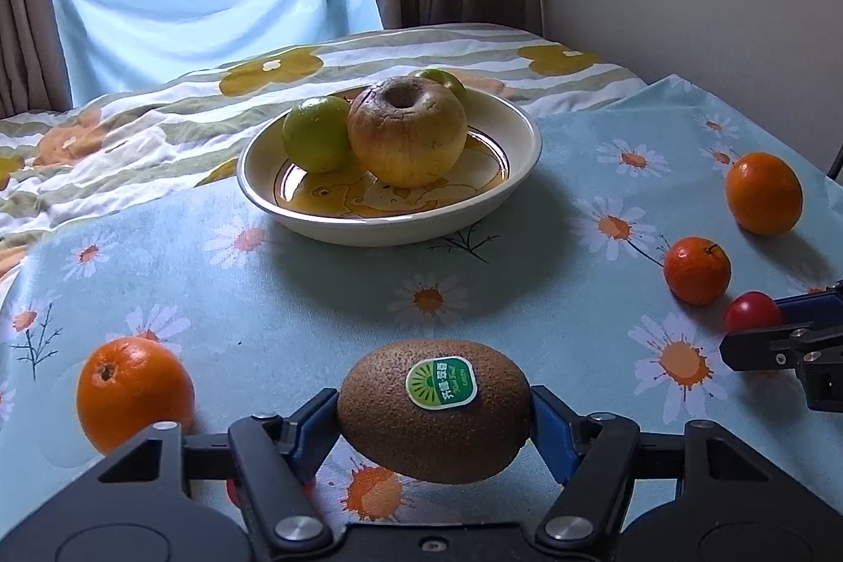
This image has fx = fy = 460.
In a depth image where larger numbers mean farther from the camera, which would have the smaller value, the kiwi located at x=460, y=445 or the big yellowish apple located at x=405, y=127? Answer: the kiwi
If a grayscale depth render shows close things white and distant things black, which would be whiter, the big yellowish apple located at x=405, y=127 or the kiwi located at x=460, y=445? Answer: the kiwi
